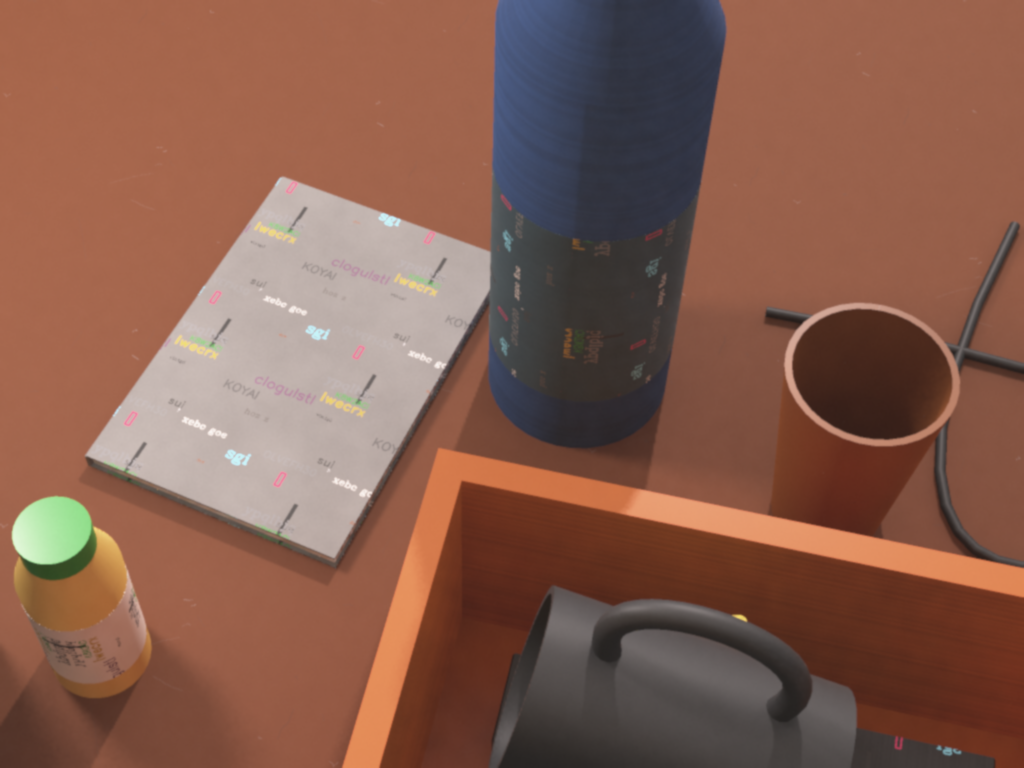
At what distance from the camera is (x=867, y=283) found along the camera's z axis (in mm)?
867

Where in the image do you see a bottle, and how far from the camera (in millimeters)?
(79,599), 662 millimeters

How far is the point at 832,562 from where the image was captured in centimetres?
64.1

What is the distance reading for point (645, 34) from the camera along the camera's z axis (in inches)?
23.75

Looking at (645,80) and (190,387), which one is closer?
(645,80)

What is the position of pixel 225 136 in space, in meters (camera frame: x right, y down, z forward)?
(-0.156, -0.134, 0.914)

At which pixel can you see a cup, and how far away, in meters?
(863, 396), 0.759 meters

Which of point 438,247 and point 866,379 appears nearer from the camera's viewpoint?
point 866,379

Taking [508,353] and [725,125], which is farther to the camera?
[725,125]

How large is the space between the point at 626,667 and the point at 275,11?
1.769ft

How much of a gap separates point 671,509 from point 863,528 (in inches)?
5.64

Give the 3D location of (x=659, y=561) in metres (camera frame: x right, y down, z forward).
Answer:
(0.059, 0.071, 0.670)

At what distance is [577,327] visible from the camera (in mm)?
726

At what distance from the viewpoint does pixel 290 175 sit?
899 mm

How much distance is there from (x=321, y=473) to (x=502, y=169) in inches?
7.28

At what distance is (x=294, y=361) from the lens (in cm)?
81.9

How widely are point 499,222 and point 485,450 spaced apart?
0.137 meters

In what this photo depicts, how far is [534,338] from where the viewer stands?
0.744 metres

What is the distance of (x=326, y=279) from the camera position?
84.8 centimetres
